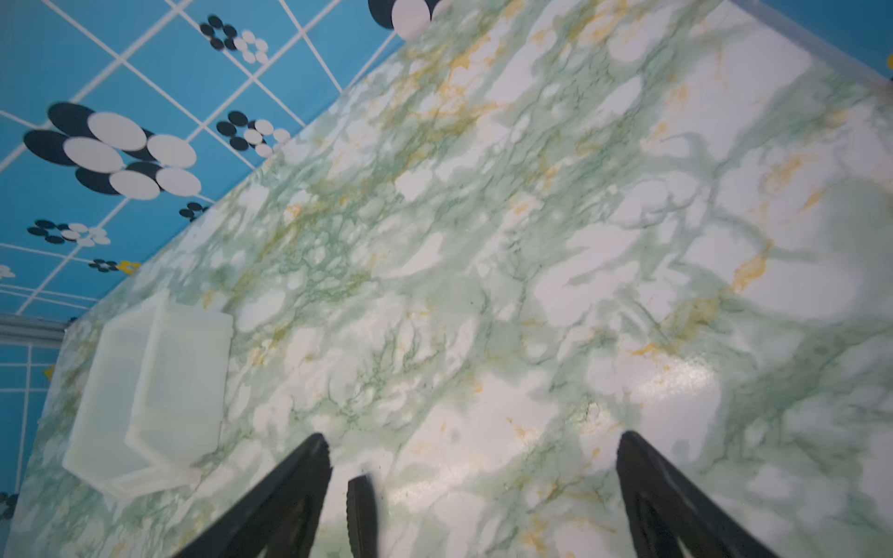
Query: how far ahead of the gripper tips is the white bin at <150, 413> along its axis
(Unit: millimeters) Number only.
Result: 140
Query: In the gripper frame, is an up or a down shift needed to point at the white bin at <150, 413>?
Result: down
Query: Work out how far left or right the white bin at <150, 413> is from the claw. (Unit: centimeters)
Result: left: 28.2
